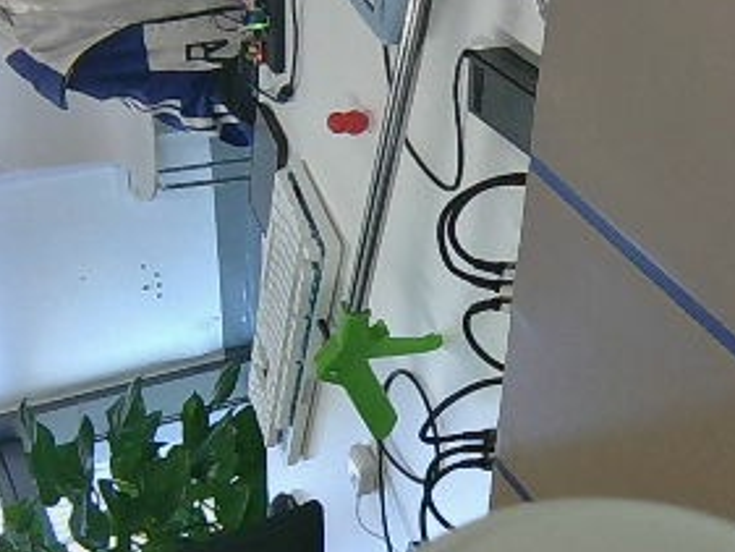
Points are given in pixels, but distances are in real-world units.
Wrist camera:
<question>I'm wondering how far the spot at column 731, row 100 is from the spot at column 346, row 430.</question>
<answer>About 86.8 cm.</answer>
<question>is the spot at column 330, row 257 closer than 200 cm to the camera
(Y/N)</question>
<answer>Y.</answer>
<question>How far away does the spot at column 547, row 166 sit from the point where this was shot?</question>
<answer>Somewhere near 70.4 cm.</answer>
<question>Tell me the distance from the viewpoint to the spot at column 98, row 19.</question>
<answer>About 155.4 cm.</answer>
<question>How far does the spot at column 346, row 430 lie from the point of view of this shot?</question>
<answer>Close to 135.4 cm.</answer>
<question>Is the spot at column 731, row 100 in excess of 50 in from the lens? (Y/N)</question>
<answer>N.</answer>
